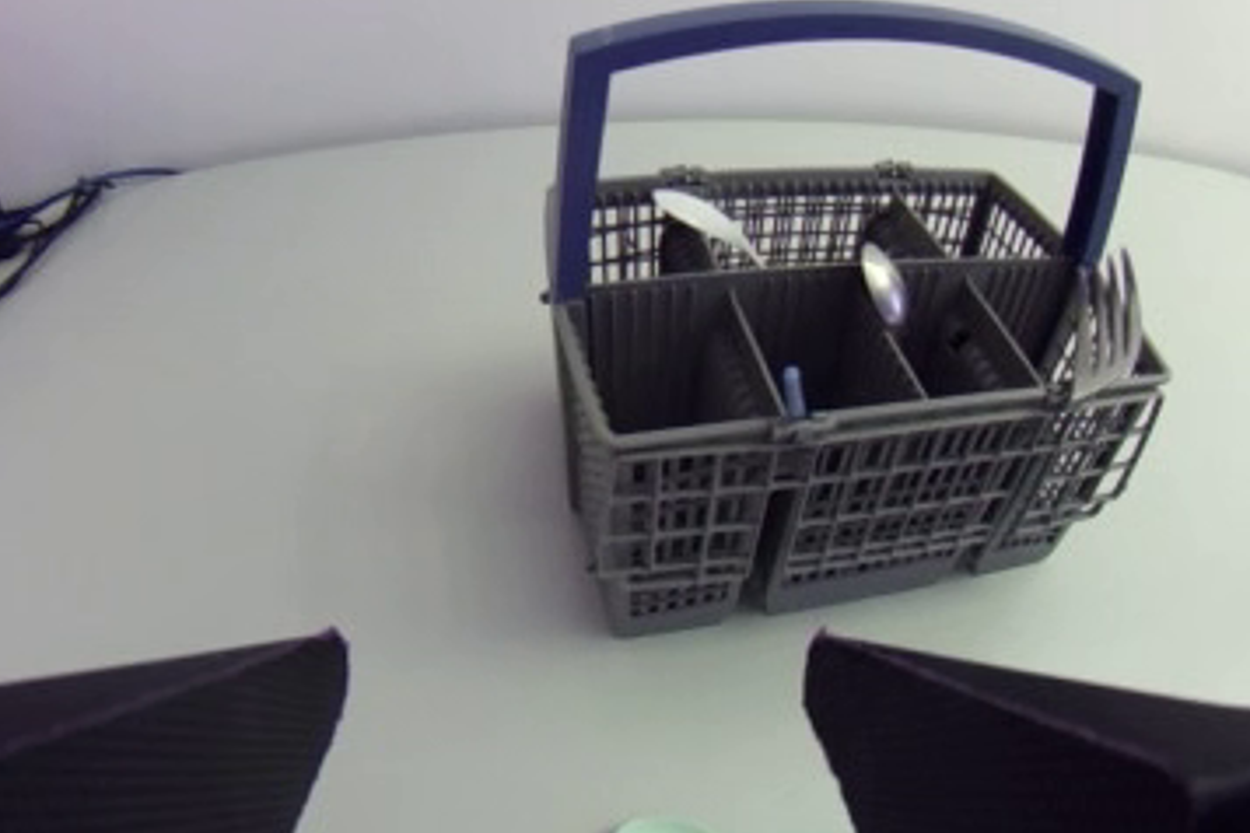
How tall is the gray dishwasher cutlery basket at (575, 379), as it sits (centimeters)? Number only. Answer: 13.3
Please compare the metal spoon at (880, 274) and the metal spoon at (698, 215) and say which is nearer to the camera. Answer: metal spoon at (880, 274)
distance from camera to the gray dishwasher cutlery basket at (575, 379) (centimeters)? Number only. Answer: 24.3
